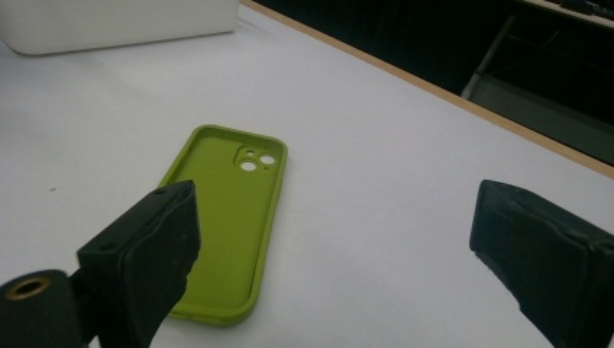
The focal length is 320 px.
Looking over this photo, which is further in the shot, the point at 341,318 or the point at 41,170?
the point at 41,170

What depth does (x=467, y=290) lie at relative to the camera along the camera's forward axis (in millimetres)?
201

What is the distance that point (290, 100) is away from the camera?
341 mm

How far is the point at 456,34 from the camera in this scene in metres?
1.500

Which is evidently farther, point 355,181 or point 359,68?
point 359,68

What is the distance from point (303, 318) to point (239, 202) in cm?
8.7

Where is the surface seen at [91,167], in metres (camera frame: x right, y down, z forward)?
(-0.145, -0.004, 0.212)

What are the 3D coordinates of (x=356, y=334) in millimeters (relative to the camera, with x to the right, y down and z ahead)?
(27, 85, 166)

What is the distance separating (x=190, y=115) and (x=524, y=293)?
0.893ft

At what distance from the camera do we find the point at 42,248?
16.3 centimetres

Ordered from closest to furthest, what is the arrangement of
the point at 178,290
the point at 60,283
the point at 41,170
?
the point at 60,283 < the point at 178,290 < the point at 41,170

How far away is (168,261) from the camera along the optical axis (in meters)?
0.073

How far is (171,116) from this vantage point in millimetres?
274

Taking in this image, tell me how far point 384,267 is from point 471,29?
5.363 ft

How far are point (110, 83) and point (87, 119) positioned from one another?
0.063 m

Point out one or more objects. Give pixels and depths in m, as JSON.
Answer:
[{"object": "case", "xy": [225, 218], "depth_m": 0.202}]

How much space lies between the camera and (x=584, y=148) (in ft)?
4.761

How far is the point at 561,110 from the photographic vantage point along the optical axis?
144.9cm
